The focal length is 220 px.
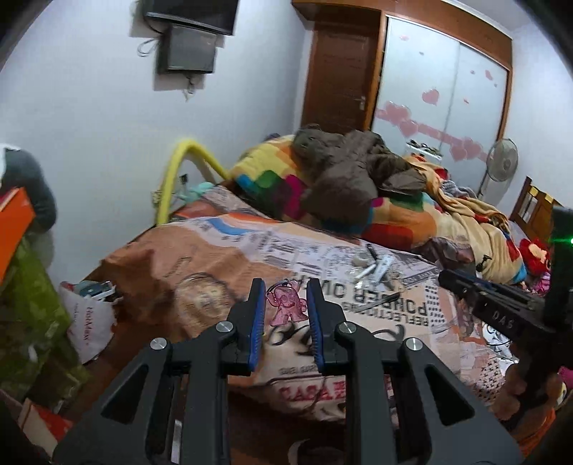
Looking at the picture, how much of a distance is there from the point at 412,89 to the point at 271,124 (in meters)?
1.570

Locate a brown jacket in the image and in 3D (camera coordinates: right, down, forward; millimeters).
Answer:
(344,179), at (156, -141, 578)

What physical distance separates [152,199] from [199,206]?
2.212 ft

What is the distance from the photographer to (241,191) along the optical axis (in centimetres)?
89.0

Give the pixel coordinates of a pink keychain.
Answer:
(287, 305)

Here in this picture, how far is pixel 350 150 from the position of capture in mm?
662

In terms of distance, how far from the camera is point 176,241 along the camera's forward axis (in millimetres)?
450

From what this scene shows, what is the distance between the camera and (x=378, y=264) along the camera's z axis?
0.487 metres

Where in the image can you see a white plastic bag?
[90, 322]

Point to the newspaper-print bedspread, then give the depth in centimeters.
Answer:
(222, 258), 45.7 centimeters

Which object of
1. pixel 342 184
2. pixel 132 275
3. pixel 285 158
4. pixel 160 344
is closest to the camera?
pixel 160 344

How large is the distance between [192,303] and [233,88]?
1.634m

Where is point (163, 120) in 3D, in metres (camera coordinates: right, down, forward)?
(-0.688, -0.610, 0.965)

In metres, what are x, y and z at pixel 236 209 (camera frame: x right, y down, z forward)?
(-0.181, -0.077, 0.770)

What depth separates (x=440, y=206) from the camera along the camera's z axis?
0.739 metres

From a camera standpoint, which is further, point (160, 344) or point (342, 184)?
point (342, 184)

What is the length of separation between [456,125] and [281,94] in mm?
1960

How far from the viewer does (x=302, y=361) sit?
0.346 metres

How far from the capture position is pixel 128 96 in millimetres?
690

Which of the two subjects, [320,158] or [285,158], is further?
[285,158]

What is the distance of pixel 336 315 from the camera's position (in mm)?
86

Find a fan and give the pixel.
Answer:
(501,165)
